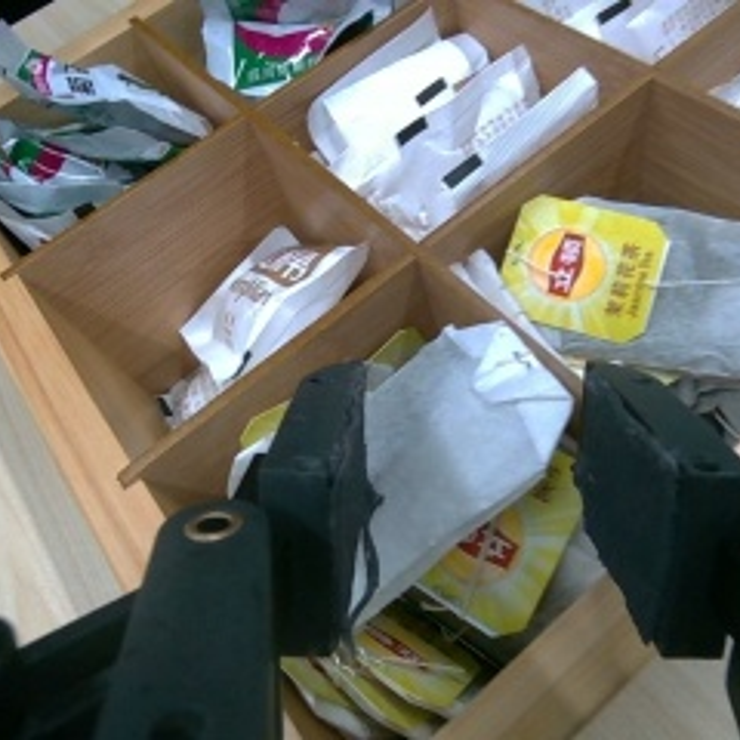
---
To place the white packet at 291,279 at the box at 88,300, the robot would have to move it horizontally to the left in the image.
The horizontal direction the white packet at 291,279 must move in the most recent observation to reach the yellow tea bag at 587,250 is right.
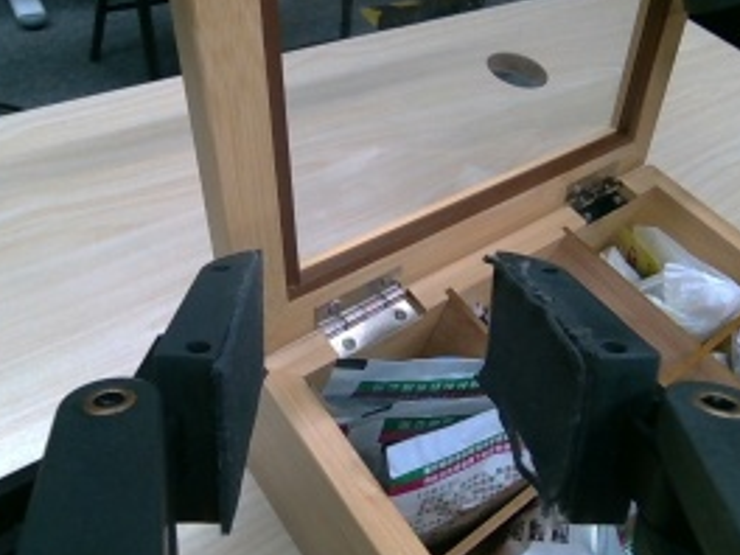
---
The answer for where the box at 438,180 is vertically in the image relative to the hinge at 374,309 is up.
